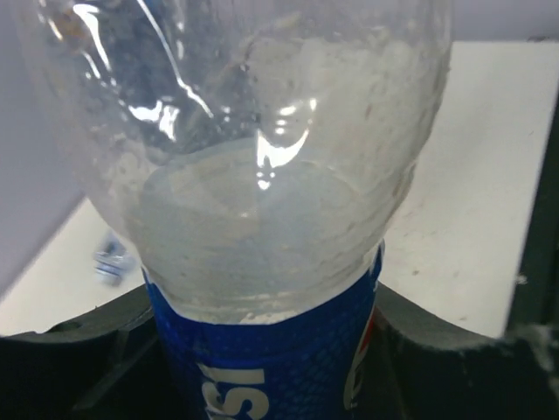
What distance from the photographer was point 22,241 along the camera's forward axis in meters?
0.648

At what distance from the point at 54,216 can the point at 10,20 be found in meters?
0.316

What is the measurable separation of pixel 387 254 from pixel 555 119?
287mm

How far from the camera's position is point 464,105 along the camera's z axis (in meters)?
0.545

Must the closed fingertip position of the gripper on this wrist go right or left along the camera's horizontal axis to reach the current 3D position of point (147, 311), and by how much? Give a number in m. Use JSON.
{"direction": "left", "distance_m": 0.029}

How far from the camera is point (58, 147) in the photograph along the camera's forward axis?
2.181 ft

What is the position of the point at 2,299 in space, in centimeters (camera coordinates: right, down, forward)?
(-46.6, 15.1, 63.6)

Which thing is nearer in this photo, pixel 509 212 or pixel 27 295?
pixel 509 212

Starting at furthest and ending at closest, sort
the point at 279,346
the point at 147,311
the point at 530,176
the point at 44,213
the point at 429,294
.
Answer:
the point at 44,213, the point at 530,176, the point at 429,294, the point at 147,311, the point at 279,346

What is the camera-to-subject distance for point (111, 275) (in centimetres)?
55.8

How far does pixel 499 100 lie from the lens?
1.734 feet

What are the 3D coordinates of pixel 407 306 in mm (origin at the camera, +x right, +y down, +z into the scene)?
(31, 23, 89)

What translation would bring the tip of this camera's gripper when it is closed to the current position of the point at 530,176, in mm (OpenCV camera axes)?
(307, -60, 300)

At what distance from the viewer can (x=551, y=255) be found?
392 millimetres

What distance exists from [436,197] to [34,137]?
0.633m

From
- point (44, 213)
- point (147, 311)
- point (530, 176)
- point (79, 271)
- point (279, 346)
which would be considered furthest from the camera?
point (44, 213)

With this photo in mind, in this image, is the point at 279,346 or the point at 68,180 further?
the point at 68,180

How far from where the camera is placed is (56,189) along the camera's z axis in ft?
2.223

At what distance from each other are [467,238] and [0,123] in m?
0.685

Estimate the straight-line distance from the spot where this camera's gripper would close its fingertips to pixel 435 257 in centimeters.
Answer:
33.9

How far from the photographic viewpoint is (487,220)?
0.436 m

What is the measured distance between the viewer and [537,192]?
435mm

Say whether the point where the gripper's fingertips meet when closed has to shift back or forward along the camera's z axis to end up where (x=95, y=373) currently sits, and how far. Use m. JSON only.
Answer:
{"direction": "back", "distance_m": 0.094}

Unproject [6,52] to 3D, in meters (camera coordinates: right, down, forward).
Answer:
(-0.408, -0.236, 0.571)

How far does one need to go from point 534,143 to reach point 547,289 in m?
0.200

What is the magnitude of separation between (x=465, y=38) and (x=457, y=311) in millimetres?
521

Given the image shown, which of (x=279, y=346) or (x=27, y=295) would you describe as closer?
(x=279, y=346)
